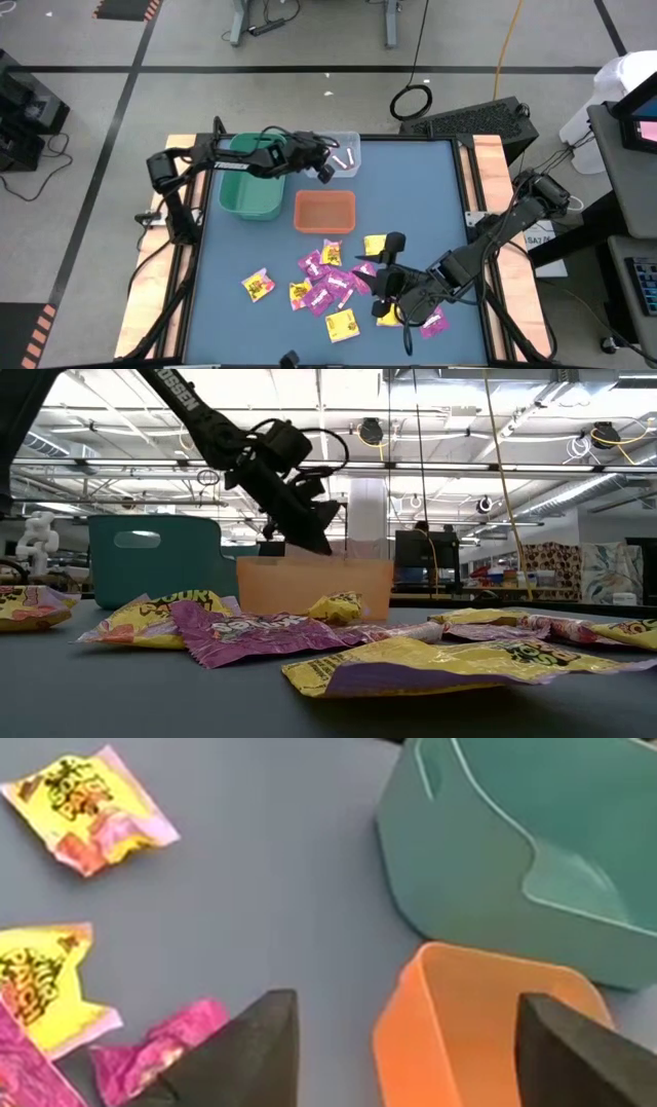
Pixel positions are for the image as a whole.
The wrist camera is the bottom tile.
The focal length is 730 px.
Query: Distance of pixel (128, 991) relative to pixel (85, 1036), in centimetres?
Result: 4.8 cm.
Query: How far away does pixel (123, 781) sit from the point where this was shot, in centimetres?
Result: 42.0 cm.
Query: Depth of pixel (85, 1036) from the viewer, in centimetres?
Result: 31.7 cm.
Query: How much distance separates the camera from pixel (166, 1029), in centimetres?
Result: 35.1 cm.
Query: Which has more distance from the camera: pixel (128, 991) or pixel (537, 831)?
Result: Pixel (537, 831).
Query: what's the real distance pixel (166, 1029) to pixel (123, 781)
Measure in centimetres.
Result: 15.5 cm.
